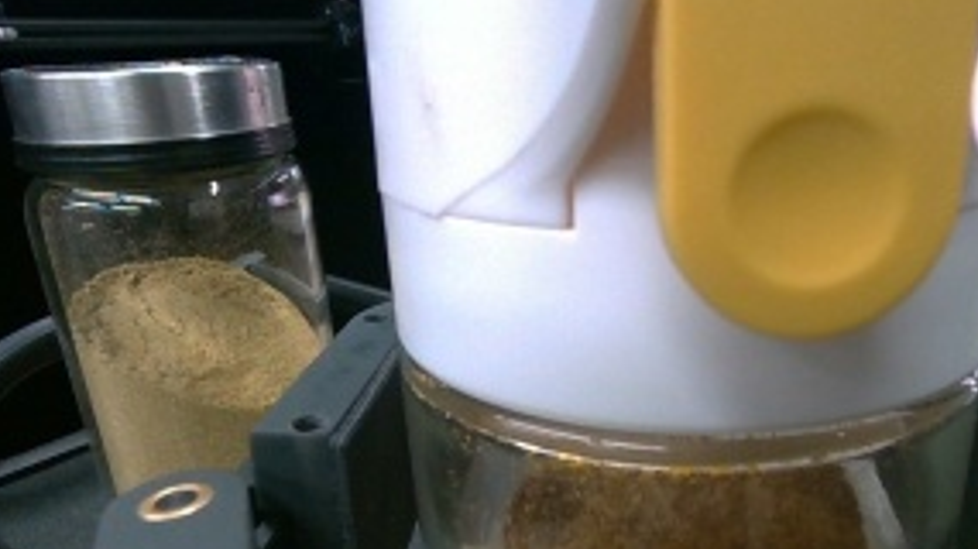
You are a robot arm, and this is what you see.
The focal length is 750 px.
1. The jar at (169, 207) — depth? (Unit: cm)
Roughly 14.5 cm.
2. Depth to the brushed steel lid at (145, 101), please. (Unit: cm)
Depth: 13.8 cm.
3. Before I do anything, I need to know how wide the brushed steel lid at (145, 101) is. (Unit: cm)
About 1.4 cm, judging by the image.
